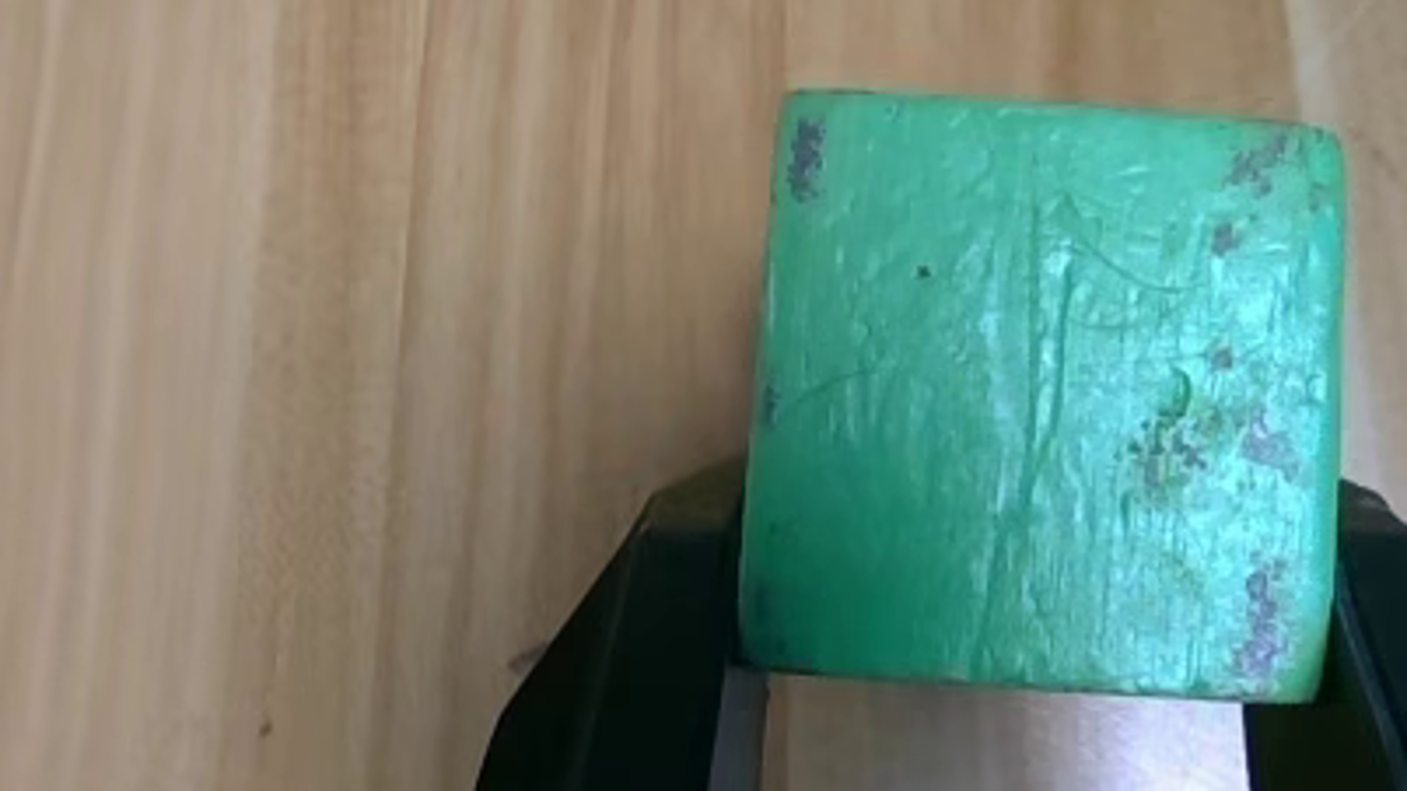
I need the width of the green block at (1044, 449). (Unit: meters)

0.038

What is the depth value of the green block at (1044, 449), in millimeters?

90

